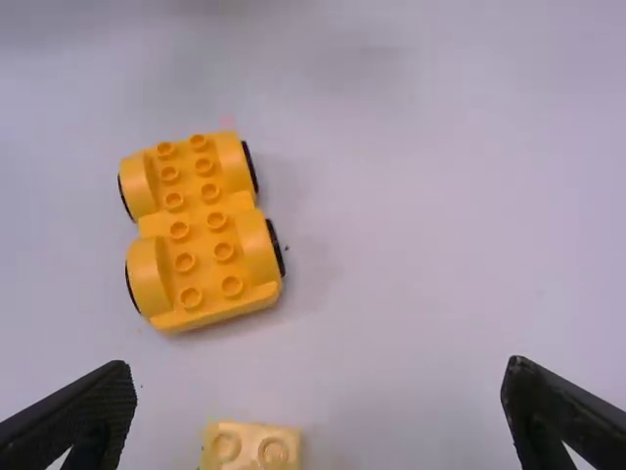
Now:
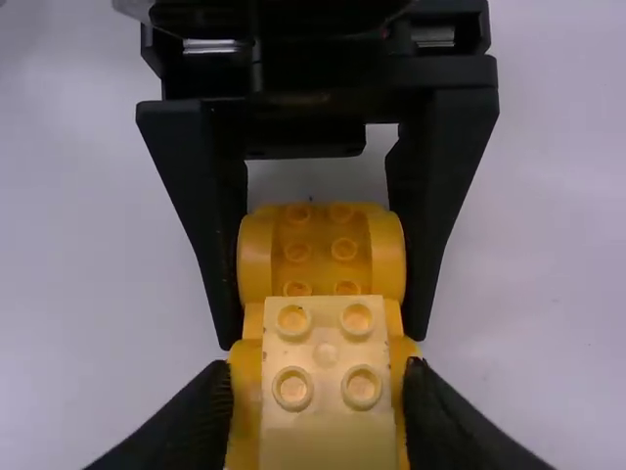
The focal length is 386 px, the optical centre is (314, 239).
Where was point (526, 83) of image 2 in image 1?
[359, 25]
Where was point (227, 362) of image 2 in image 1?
on the gripper
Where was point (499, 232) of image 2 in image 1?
[335, 142]
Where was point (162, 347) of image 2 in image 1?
[82, 269]
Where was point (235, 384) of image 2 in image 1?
moved
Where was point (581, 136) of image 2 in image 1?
[399, 61]
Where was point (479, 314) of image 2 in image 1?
[321, 201]
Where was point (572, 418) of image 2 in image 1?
[384, 254]
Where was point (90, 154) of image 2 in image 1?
out of view
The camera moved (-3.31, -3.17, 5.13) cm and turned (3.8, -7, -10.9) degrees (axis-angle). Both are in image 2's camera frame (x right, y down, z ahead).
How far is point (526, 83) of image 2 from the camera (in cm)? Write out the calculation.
Same point in image 1: (359, 25)
Lens distortion: small
Without the rotation = (359, 25) rotated by (-3.8, 7, 10.9) degrees = (443, 68)
Parallax in x = 443 - 526 = -83 px
Pixels from centre = 443 - 314 = 129 px
Depth = (focal length × move right - pixels from centre × move ahead) / parallax = (386 × (-3.31) - 129 × 5.13) / (-83) = (-1277.66 - 661.77) / (-83) = -1939.43 / (-83) = 23.4 cm
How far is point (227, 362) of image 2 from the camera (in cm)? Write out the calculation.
Same point in image 1: it moves with the camera, so can't triangulate
Depth by eye ≈ 9.7 cm
